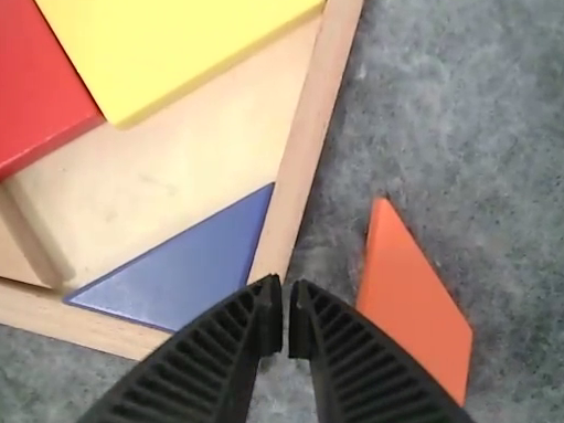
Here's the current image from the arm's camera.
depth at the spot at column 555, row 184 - 15 centimeters
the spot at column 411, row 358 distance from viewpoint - 10 centimeters
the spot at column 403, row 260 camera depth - 14 centimeters
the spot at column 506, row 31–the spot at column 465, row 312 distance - 8 centimeters
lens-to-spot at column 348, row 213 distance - 15 centimeters
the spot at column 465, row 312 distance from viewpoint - 15 centimeters
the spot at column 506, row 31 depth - 15 centimeters
